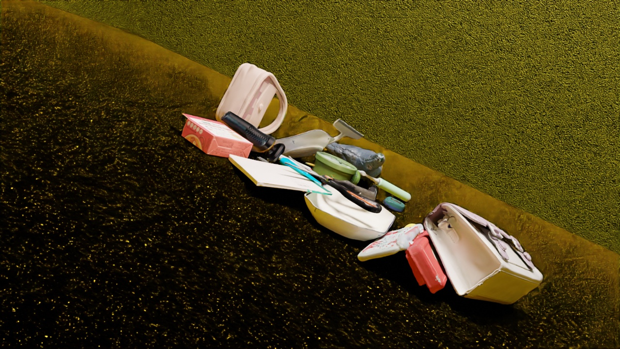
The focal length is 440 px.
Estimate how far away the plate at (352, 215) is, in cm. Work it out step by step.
Endpoints: (304, 195), (389, 228)
True size ≈ 17.6 cm
Size in pixels = sqrt((389 - 304)^2 + (228 - 195)^2) = 91 px
Depth = focal length * true size / size in pixels = 440 * 17.6 / 91 = 85.1 cm
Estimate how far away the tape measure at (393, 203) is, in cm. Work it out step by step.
Endpoints: (384, 199), (404, 209)
True size ≈ 5.9 cm
Size in pixels = sqrt((404 - 384)^2 + (209 - 199)^2) = 22 px
Depth = focal length * true size / size in pixels = 440 * 5.9 / 22 = 118.0 cm
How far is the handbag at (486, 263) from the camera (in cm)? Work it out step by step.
Endpoints: (424, 218), (526, 293)
True size ≈ 20.9 cm
Size in pixels = sqrt((526 - 424)^2 + (293 - 218)^2) = 127 px
Depth = focal length * true size / size in pixels = 440 * 20.9 / 127 = 72.4 cm
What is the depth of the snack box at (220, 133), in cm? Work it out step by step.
Endpoints: (182, 130), (252, 147)
True size ≈ 15.7 cm
Size in pixels = sqrt((252 - 182)^2 + (147 - 130)^2) = 72 px
Depth = focal length * true size / size in pixels = 440 * 15.7 / 72 = 95.9 cm
